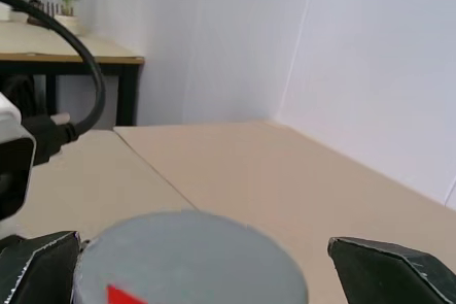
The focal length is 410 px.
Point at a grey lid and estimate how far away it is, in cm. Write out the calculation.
Pixel: (200, 266)
Opposite edges: (74, 302), (307, 302)
Span in the image = 307 - 74 = 233 px
True span ≈ 4.5 cm
Depth = focal length * true span / span in the image = 410 * 4.5 / 233 = 7.9 cm
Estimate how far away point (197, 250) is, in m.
0.09
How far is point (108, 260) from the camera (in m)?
0.08
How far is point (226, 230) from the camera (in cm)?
9.4
